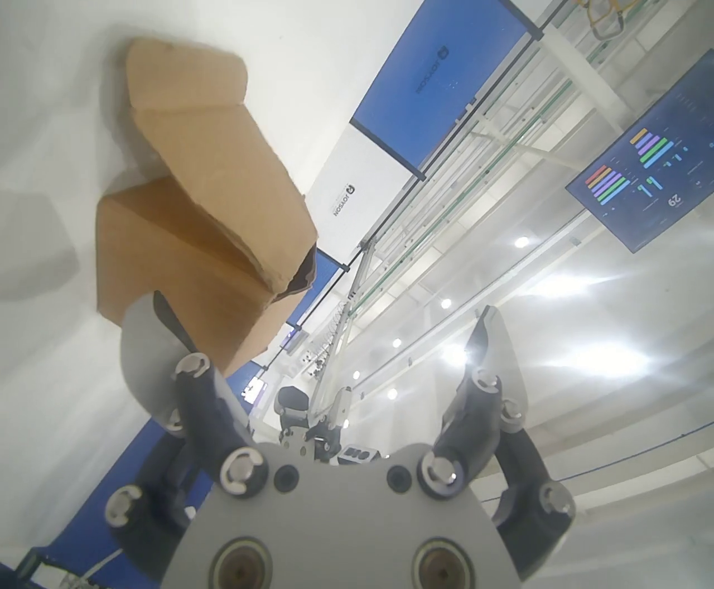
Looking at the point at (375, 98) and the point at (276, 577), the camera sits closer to the point at (276, 577).
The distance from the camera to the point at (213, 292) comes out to 0.4 ft.
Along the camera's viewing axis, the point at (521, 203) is 14.0 ft out.
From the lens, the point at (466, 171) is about 15.7 ft away.
